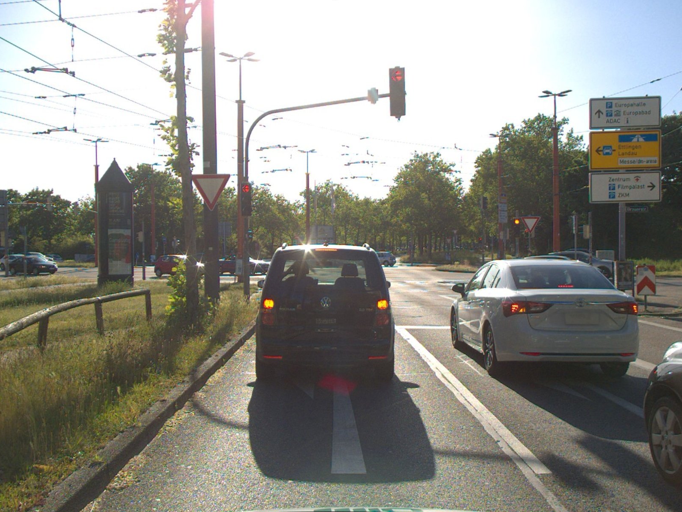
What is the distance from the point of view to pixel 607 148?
2250cm

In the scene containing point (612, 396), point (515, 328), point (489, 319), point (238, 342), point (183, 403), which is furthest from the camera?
point (238, 342)

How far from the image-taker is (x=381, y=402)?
291 inches

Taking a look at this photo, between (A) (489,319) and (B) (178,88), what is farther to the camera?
(B) (178,88)

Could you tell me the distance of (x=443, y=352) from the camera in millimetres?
10949

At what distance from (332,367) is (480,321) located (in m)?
2.48

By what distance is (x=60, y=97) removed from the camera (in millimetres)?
21802

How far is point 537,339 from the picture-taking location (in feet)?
26.9

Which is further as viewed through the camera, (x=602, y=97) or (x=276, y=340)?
(x=602, y=97)

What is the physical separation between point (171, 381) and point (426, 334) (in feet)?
22.7

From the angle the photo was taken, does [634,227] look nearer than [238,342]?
No

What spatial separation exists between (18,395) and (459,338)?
25.2 ft

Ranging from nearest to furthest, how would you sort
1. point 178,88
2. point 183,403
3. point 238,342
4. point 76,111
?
point 183,403, point 238,342, point 178,88, point 76,111

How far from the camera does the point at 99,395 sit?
21.2 feet

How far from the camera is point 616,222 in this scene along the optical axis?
6860cm

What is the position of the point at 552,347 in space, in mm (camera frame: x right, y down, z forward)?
(2494, 1031, 8167)

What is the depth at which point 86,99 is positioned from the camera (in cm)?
2182

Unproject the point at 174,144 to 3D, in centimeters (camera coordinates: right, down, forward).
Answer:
(-297, -189, 1219)

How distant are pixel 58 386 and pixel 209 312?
240 inches

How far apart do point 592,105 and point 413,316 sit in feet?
33.3

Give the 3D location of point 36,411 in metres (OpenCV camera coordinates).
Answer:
(-2.44, 1.18, 5.48)

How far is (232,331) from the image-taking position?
12.1 meters

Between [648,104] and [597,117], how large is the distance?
5.26 ft
